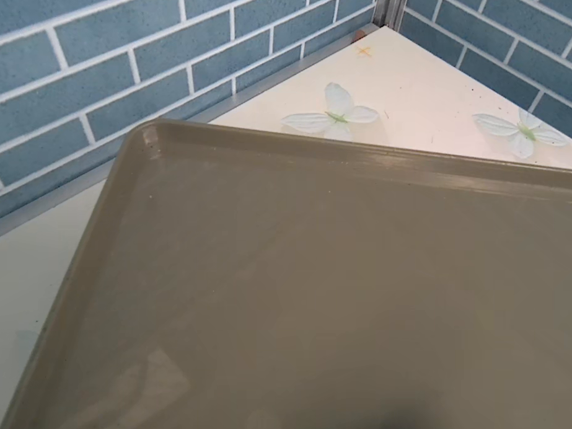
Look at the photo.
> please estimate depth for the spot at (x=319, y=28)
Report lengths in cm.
Estimated at 57.7 centimetres.
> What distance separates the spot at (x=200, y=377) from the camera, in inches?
About 4.4 inches.
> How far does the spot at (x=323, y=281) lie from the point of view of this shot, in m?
Looks like 0.130 metres.
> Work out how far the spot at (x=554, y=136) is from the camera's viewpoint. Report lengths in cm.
49.1 centimetres or so.
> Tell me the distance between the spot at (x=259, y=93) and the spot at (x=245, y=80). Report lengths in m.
Around 0.032 metres, point to point.
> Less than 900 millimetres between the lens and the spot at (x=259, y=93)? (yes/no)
Yes
